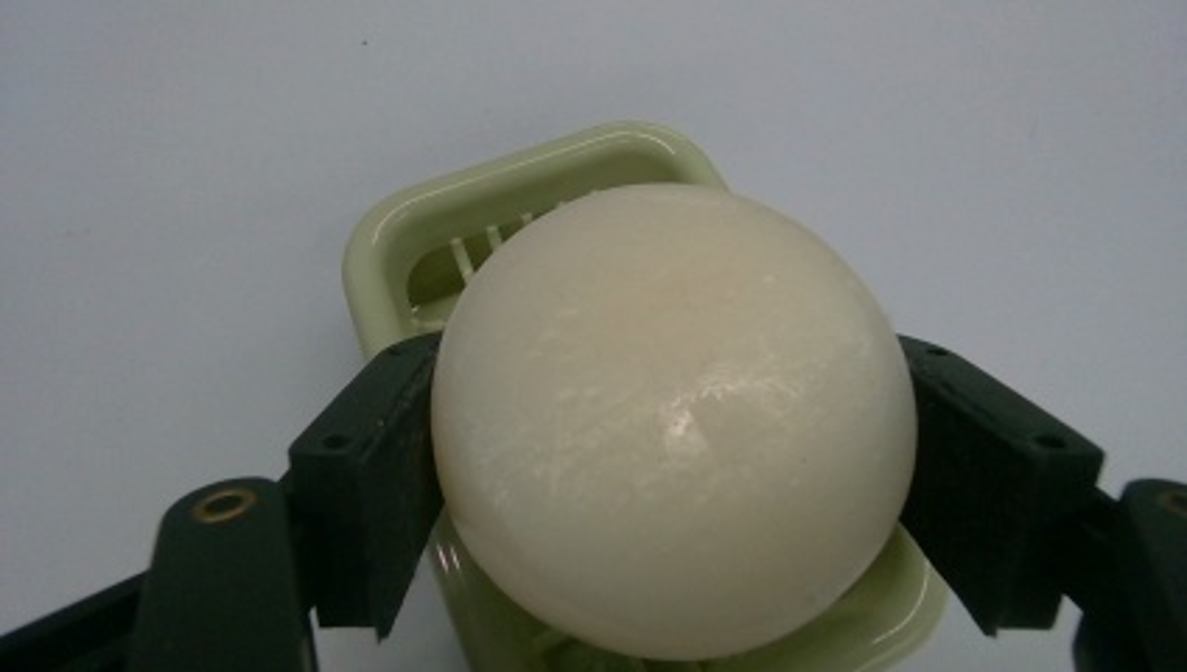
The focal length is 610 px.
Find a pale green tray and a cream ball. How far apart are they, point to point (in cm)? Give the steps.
Pale green tray: pixel (426, 236), depth ≈ 13.8 cm
Cream ball: pixel (673, 401), depth ≈ 7.0 cm
Offset in the image plane ≈ 5.6 cm
Depth offset = 13.8 - 7.0 = 6.8 cm
Distance = √(offset in the image plane² + depth offset²) = √(5.6² + 6.8²) = 8.8 cm
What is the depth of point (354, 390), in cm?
8.0
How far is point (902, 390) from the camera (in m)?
0.078
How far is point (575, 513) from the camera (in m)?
0.068
